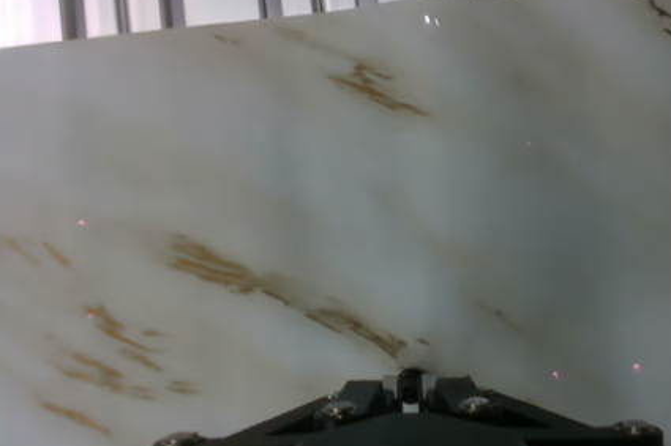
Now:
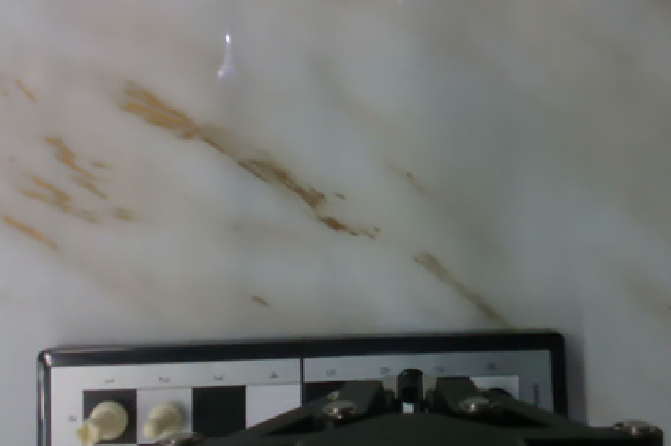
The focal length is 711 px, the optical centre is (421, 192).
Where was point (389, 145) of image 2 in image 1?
[470, 279]
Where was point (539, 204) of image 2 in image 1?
[641, 329]
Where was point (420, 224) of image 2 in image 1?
[514, 364]
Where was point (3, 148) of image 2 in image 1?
[37, 324]
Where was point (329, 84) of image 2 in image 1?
[398, 216]
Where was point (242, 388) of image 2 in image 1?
out of view
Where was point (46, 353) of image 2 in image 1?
out of view
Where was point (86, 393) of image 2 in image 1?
out of view
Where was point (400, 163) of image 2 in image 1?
[484, 297]
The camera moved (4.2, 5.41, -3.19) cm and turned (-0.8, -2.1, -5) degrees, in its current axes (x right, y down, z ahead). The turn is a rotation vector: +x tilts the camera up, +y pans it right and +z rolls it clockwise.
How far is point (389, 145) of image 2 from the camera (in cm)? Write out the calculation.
Match in image 1: (470, 279)
Lens distortion: small
With the camera's turn undone = (470, 279) rotated by (0.8, 2.1, 5) degrees = (489, 274)
Disparity in y = 274 − 145 = 129 px
Pixels from centre = 274 − 192 = 82 px
Depth = (focal length × move down − pixels from centre × move ahead) ÷ disparity = (711 × 5.41 − 82 × (-3.19)) ÷ 129 = (3846.51 − (-261.58)) ÷ 129 = 4108.09 ÷ 129 = 31.8 cm
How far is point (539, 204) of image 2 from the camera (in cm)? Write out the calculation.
Match in image 1: (641, 329)
Lens distortion: small
With the camera's turn undone = (641, 329) rotated by (0.8, 2.1, 5) degrees = (657, 340)
Disparity in y = 340 − 204 = 136 px
Pixels from centre = 340 − 192 = 148 px
Depth = (focal length × move down − pixels from centre × move ahead) ÷ disparity = (711 × 5.41 − 148 × (-3.19)) ÷ 136 = (3846.51 − (-472.12)) ÷ 136 = 4318.63 ÷ 136 = 31.8 cm
